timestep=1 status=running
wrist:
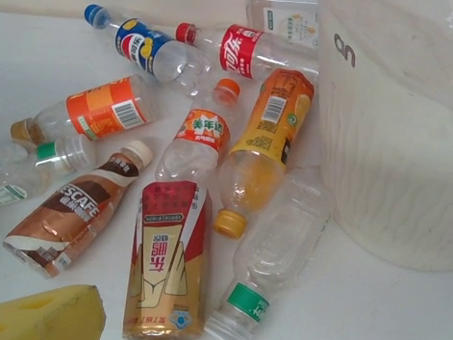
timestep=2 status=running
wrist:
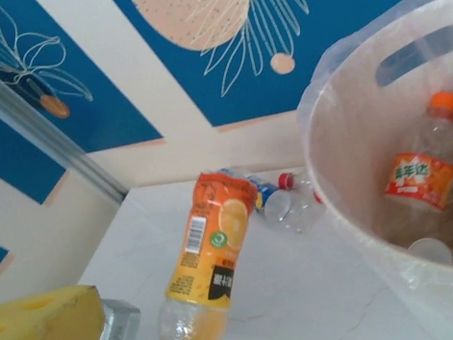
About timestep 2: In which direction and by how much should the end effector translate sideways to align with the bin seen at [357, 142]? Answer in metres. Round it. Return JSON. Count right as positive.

{"right_m": 0.06}

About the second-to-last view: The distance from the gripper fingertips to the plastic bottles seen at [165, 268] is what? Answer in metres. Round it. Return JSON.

{"value_m": 0.25}

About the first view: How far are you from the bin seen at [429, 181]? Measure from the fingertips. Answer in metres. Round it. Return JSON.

{"value_m": 0.16}

